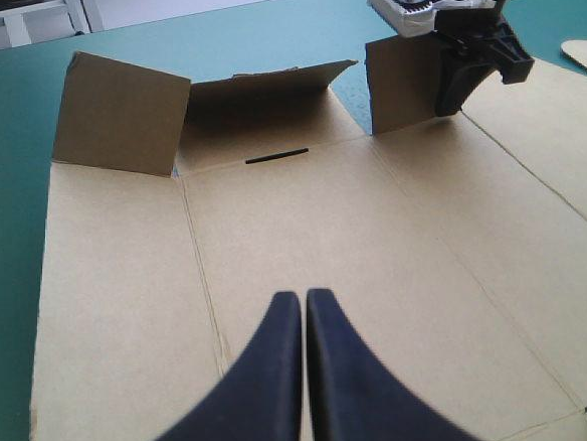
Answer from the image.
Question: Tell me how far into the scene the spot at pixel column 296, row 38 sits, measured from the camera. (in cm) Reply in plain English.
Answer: From the lens, the spot at pixel column 296, row 38 is about 64.5 centimeters away.

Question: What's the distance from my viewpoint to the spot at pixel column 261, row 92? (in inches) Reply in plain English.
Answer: Along the camera's viewing axis, the spot at pixel column 261, row 92 is 19.4 inches out.

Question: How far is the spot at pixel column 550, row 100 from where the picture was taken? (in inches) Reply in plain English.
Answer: The distance from the camera to the spot at pixel column 550, row 100 is 19.9 inches.

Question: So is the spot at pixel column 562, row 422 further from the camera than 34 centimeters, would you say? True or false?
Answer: False

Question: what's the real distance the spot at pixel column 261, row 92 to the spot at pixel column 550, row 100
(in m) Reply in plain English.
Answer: The spot at pixel column 261, row 92 and the spot at pixel column 550, row 100 are 0.295 meters apart.

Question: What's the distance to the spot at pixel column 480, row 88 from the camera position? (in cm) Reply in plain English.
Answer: The spot at pixel column 480, row 88 sits 53.0 centimeters from the camera.

